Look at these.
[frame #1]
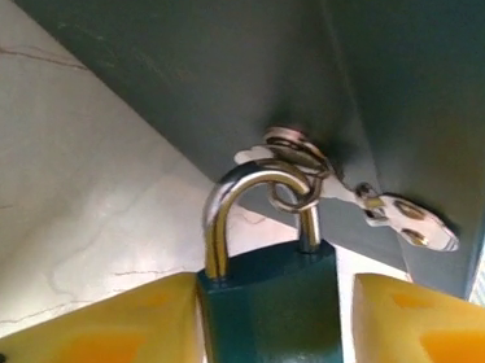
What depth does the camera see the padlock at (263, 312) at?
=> The camera is 85mm from the padlock at (263, 312).
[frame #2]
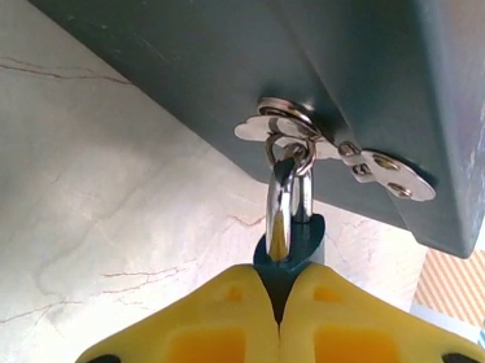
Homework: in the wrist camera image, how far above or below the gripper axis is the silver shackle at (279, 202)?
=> Nudge it 16mm up.
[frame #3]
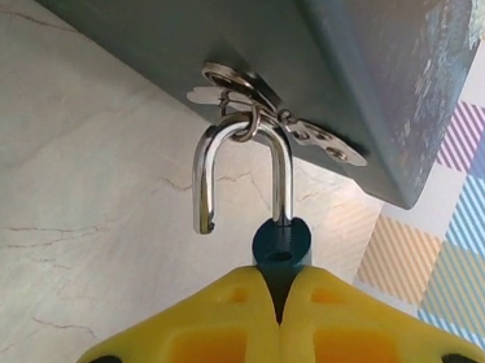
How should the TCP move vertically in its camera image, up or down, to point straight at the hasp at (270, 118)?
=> Up, as the camera sees it.
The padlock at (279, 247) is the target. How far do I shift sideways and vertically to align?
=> Shift it 0mm left and 9mm up.
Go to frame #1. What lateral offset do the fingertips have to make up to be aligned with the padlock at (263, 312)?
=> Around 3mm left.
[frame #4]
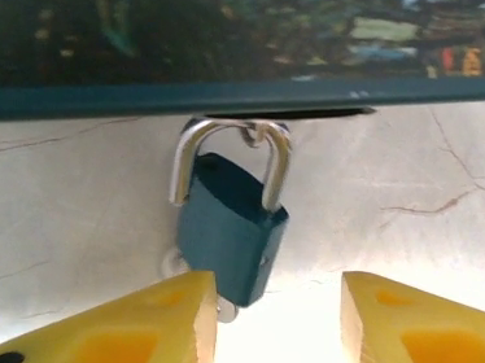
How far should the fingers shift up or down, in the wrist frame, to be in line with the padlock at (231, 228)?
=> Roughly 7mm up.
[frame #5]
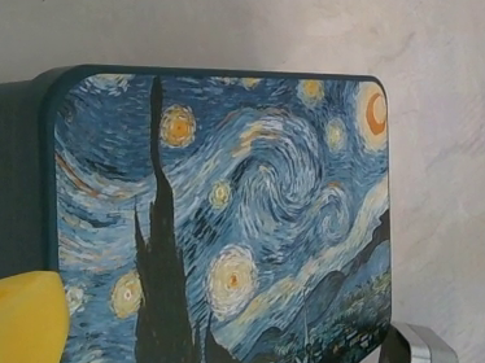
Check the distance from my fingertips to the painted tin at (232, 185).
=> Approximately 74mm.
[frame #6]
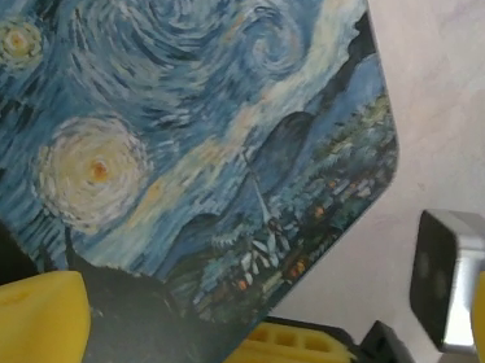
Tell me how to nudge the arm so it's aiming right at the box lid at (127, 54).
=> 32mm left and 35mm up, roughly.
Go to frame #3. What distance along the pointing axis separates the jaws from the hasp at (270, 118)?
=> It's 19mm.
